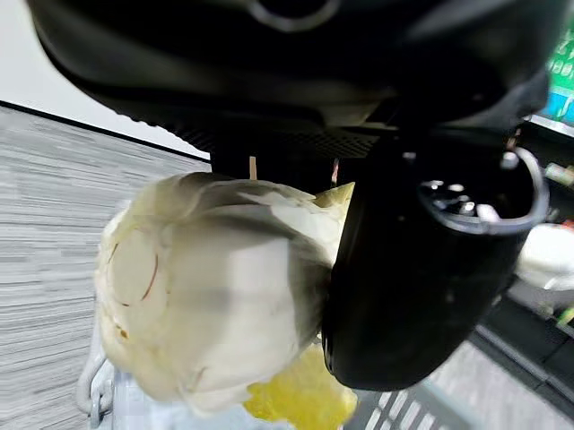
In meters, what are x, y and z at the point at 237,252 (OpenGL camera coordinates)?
(-0.018, -0.008, -0.075)

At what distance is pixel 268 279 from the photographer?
7.6cm

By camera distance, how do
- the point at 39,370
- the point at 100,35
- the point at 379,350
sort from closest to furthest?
the point at 100,35 < the point at 379,350 < the point at 39,370

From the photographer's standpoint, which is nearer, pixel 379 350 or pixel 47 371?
pixel 379 350

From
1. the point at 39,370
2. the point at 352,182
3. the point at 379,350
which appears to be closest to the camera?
the point at 379,350

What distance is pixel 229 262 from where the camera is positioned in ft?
0.24

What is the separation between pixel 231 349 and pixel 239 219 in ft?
0.12

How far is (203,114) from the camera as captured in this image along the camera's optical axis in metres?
0.07

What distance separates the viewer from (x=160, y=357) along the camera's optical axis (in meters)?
0.08

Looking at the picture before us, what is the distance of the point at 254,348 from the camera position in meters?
0.08

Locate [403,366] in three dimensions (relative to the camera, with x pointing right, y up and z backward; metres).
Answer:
(0.028, -0.039, -0.075)

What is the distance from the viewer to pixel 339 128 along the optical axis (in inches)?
2.50

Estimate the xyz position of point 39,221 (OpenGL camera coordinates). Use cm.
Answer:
(-104.5, 1.3, -108.1)

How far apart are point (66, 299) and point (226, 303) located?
1084 millimetres

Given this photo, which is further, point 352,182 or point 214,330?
point 352,182

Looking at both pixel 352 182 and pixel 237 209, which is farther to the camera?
pixel 352 182

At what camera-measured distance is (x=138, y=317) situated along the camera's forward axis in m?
0.08

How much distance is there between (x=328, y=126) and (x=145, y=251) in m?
0.06

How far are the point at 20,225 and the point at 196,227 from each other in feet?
4.57

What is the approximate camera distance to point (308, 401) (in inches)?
3.83

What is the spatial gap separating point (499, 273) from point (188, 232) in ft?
0.25

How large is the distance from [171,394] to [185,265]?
1.57 inches

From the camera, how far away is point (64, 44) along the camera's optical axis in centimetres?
4.8
